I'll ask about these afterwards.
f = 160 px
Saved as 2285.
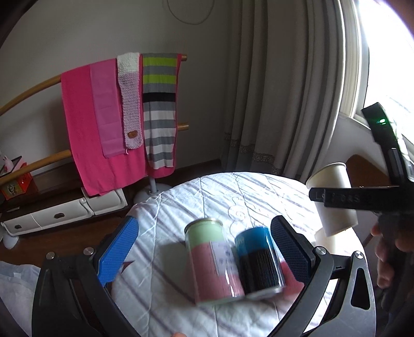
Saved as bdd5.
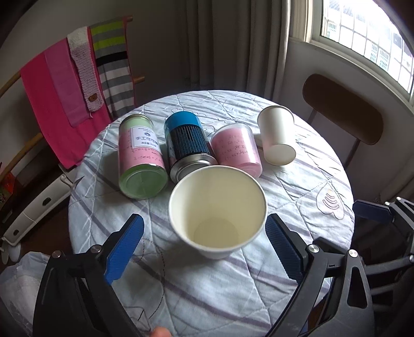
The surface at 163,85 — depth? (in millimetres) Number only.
1265
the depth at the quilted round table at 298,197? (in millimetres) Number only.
205
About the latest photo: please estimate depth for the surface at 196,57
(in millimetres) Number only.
977
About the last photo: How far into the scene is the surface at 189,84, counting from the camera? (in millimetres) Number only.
1246
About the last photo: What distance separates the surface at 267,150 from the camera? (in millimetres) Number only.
227
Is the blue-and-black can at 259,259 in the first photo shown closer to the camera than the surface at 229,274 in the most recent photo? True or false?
False.
